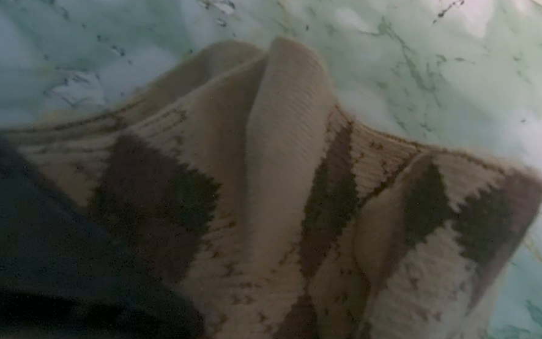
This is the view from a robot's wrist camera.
> distance from camera to the spot at pixel (221, 31) in inches? No need to be exact. Just the number.
5
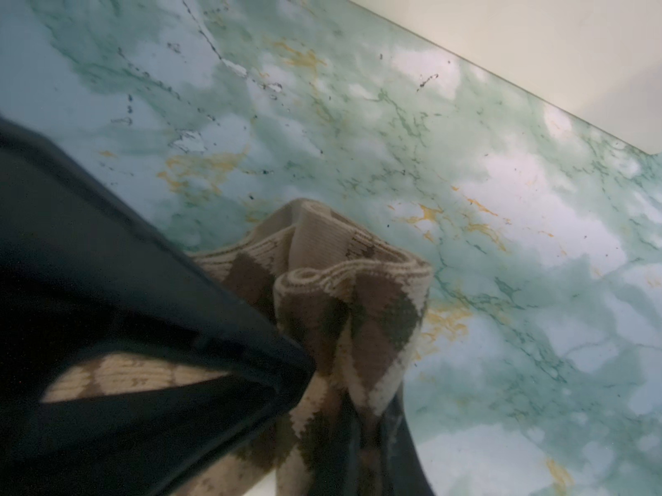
> distance from camera to the spot at pixel (634, 461) in inches? No need to be exact. Just the number.
5
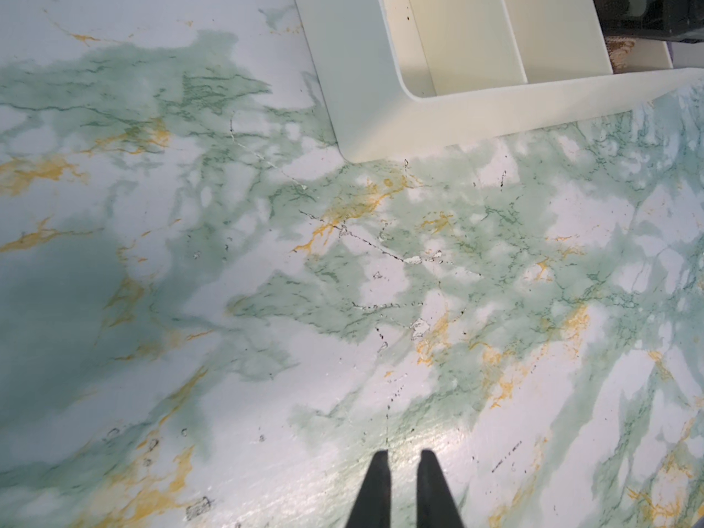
> distance from camera to the spot at pixel (241, 192) in inches? No need to be exact. Just the number.
7
